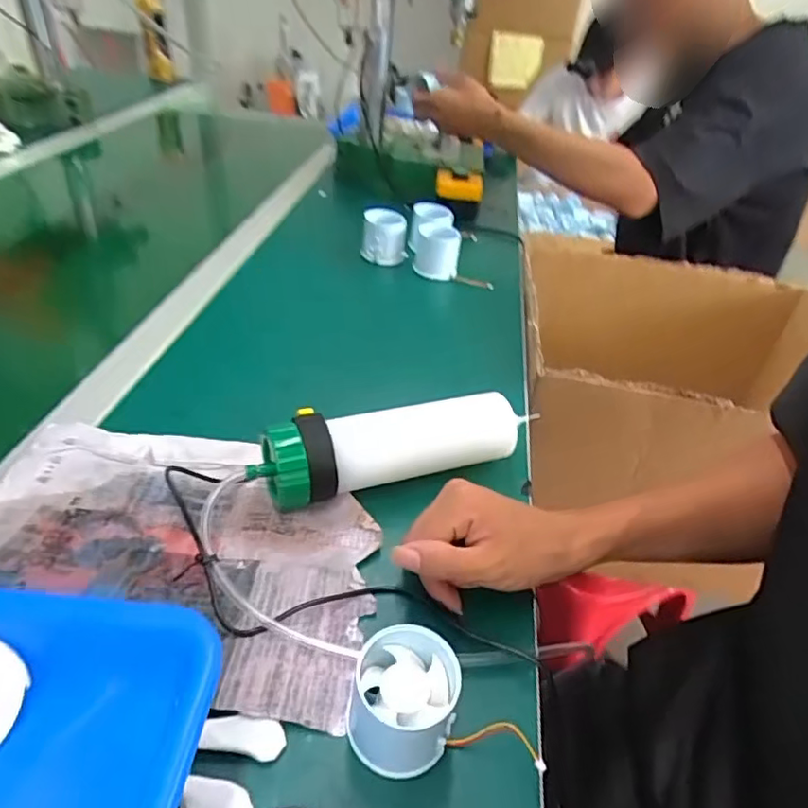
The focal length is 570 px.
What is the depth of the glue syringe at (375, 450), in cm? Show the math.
Opposite edges: (246, 473), (512, 408)
Physical size ≈ 20.7 cm
Apparent size = √((512 - 246)² + (473 - 408)²) = 274 px
Depth = focal length · physical size / apparent size = 570 · 20.7 / 274 = 43.1 cm
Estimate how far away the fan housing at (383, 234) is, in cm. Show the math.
Opposite edges: (382, 207), (382, 266)
Physical size ≈ 7.7 cm
Apparent size = 266 - 207 = 59 px
Depth = focal length · physical size / apparent size = 570 · 7.7 / 59 = 74.4 cm
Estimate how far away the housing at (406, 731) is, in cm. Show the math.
Opposite edges: (404, 624), (404, 779)
Physical size ≈ 7.9 cm
Apparent size = 779 - 624 = 155 px
Depth = focal length · physical size / apparent size = 570 · 7.9 / 155 = 29.1 cm
